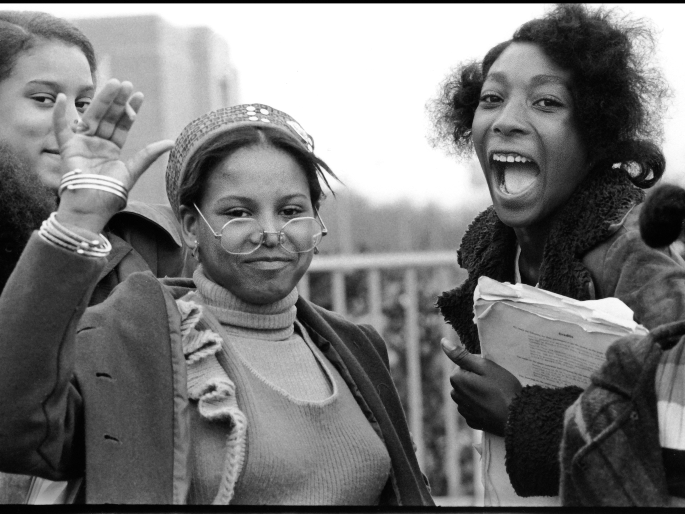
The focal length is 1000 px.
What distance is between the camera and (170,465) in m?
2.17

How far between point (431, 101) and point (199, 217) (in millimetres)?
795

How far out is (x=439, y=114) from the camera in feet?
9.22

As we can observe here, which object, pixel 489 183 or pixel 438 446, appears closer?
pixel 489 183

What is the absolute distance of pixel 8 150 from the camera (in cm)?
257

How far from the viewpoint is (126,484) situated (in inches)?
85.4

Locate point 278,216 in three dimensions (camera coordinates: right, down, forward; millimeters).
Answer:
(-152, -97, 2377)

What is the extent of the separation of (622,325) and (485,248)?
55cm

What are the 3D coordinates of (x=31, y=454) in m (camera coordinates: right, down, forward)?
(-0.65, 0.41, 2.09)

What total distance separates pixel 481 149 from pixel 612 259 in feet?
1.47

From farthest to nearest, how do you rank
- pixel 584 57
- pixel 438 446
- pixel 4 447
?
1. pixel 438 446
2. pixel 584 57
3. pixel 4 447

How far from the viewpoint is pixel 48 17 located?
103 inches

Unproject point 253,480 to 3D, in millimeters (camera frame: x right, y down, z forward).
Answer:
(-195, 489, 2195)

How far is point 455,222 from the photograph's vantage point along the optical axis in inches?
134

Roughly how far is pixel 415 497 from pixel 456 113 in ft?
3.43

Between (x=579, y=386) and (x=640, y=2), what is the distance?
965 millimetres

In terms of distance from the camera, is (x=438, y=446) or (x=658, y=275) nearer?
(x=658, y=275)

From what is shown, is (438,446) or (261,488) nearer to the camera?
(261,488)

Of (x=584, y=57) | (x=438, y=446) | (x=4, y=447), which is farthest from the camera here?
(x=438, y=446)

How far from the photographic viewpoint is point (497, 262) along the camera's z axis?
8.89 feet

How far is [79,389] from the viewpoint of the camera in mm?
2178

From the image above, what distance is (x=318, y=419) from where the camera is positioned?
7.53 feet

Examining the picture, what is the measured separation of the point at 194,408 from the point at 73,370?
0.91ft
